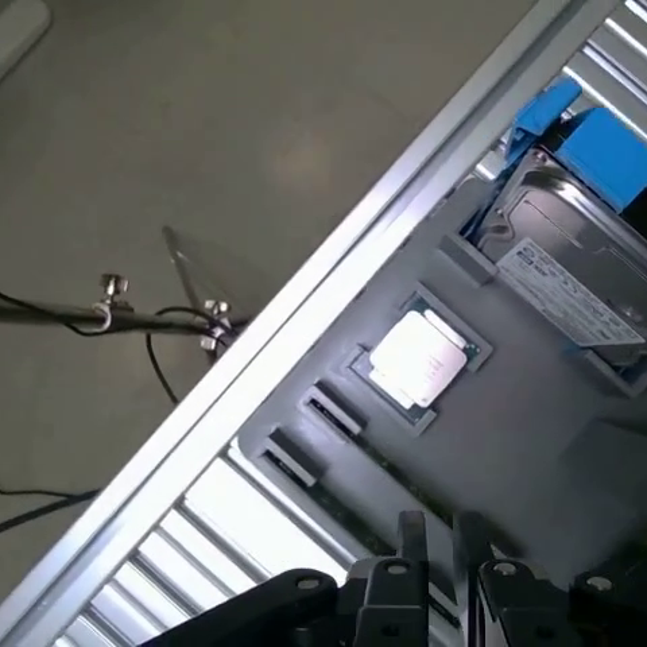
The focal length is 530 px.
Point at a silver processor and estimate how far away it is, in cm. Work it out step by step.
Pixel: (425, 357)
Endpoints: (387, 393), (447, 326)
Apparent span = √((447 − 387)² + (393 − 326)²) = 90 px
Physical span ≈ 4.9 cm
Distance from the camera = focal length × physical span / apparent span = 530 × 4.9 / 90 = 28.9 cm
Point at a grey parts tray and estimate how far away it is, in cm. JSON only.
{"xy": [535, 417], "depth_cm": 29.6}
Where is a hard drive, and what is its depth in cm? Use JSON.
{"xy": [615, 283], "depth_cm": 18.1}
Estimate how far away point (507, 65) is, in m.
0.313
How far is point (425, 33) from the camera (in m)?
1.203
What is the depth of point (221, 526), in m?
0.307
